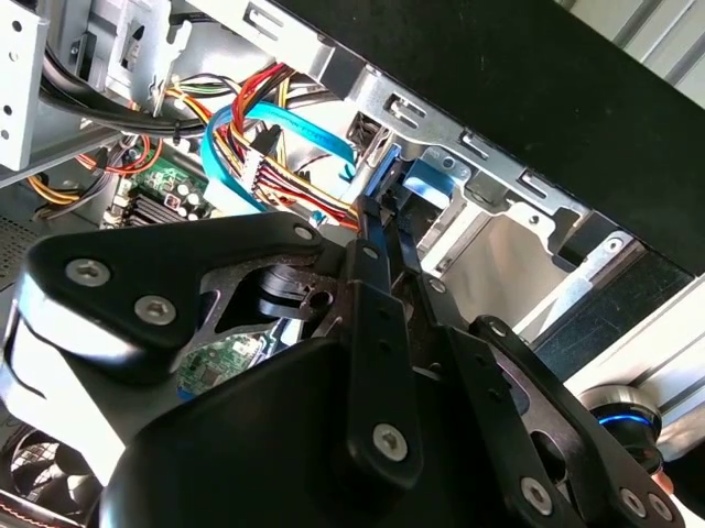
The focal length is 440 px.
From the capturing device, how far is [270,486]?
0.194ft

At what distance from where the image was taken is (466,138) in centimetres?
12.8

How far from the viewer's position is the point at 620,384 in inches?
14.67

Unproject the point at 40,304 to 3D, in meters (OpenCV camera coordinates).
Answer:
(-0.048, 0.007, 0.067)

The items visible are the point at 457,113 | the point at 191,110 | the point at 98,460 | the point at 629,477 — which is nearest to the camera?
the point at 98,460

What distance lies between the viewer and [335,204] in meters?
0.161

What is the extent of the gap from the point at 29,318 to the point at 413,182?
0.361 ft

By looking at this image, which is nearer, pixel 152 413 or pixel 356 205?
pixel 152 413

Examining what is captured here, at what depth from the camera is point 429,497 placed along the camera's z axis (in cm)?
6.8

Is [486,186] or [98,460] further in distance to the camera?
[486,186]

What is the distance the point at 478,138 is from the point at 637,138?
42 mm

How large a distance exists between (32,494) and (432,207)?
1.186 feet

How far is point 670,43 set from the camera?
0.821 feet

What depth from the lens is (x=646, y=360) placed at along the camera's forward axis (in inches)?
14.11

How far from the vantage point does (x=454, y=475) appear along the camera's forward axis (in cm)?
7.3

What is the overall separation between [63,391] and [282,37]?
103mm

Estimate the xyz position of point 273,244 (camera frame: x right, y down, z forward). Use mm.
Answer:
(-18, -4, 103)
